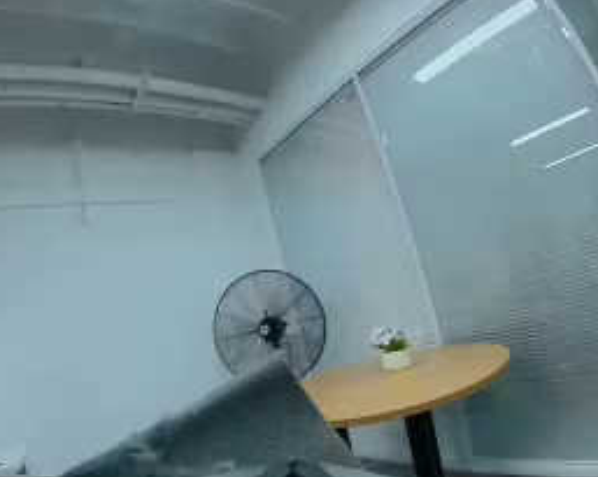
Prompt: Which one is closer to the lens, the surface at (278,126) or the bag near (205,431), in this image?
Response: The bag near (205,431).

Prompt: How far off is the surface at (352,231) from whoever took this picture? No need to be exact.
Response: 7 ft.

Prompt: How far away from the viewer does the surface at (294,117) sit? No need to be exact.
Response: 8 ft.

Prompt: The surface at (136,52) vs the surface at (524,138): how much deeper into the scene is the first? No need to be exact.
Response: 4 ft.

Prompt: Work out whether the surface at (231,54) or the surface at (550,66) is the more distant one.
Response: The surface at (231,54).

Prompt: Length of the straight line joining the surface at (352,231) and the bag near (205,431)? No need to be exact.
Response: 7 ft.

